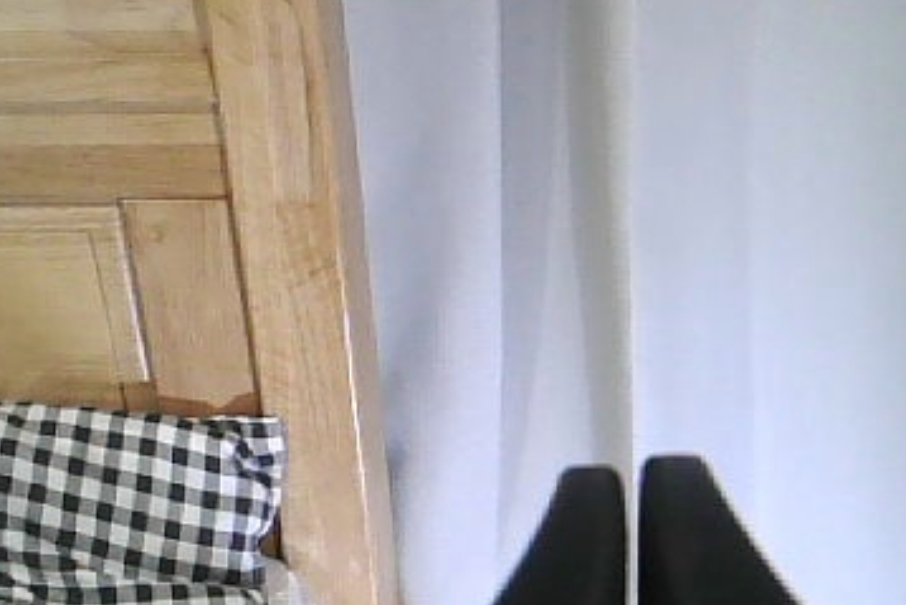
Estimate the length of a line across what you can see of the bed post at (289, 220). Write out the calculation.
Physical span ≈ 7.0 cm
Endpoints: (237, 227), (357, 212)
Span in the image = √((357 - 237)² + (227 - 212)²) = 121 px
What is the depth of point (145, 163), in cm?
72.5
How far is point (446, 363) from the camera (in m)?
0.888
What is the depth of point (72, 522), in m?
0.741
